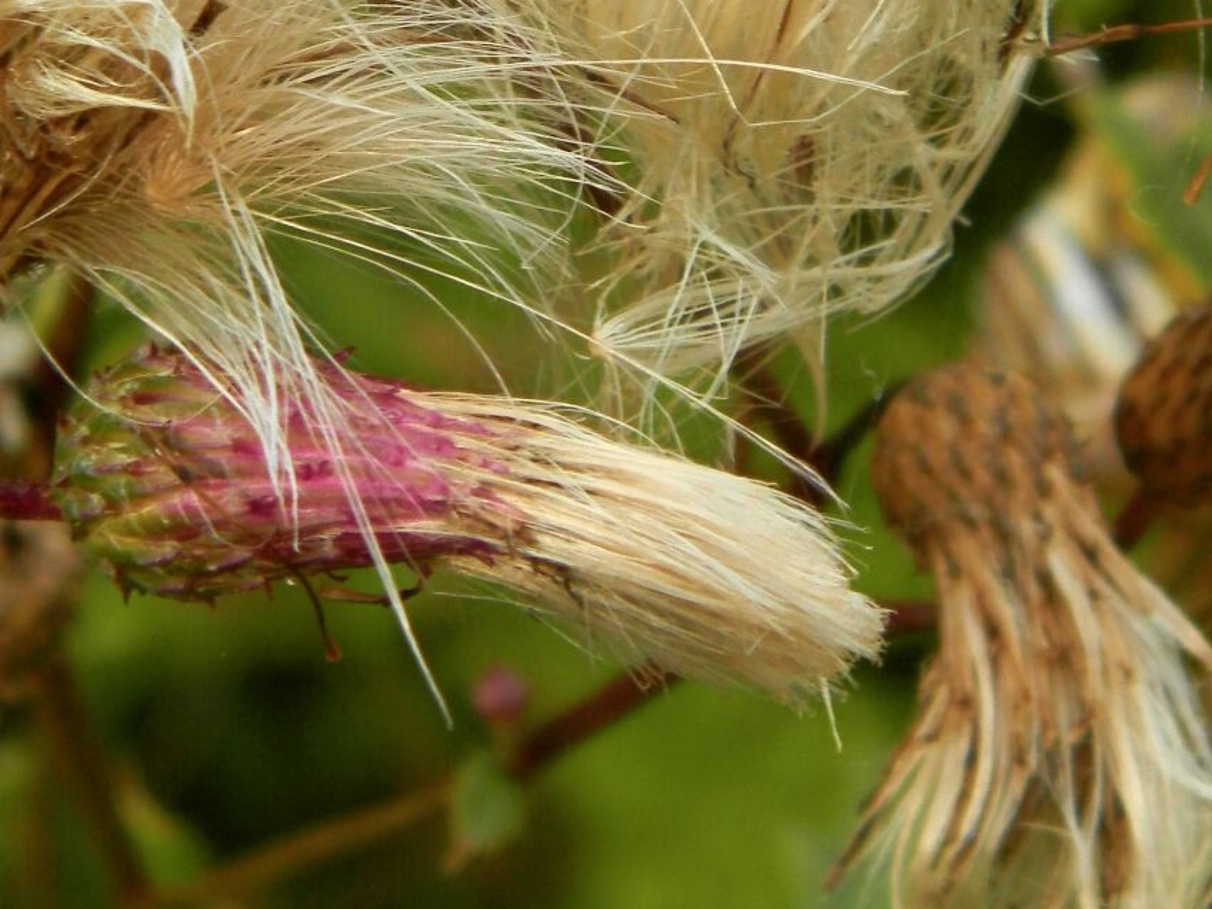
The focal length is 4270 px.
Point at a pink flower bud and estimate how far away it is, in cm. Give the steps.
Pixel: (462, 520)
Edge pixels: (74, 441), (880, 617)
Span in the image = √((880 - 74)² + (617 - 441)²) = 825 px
Actual span ≈ 2.3 cm
Depth = focal length × actual span / span in the image = 4270 × 2.3 / 825 = 11.9 cm
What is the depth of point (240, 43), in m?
0.124
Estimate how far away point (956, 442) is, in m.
0.127
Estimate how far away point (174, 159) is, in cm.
12.4
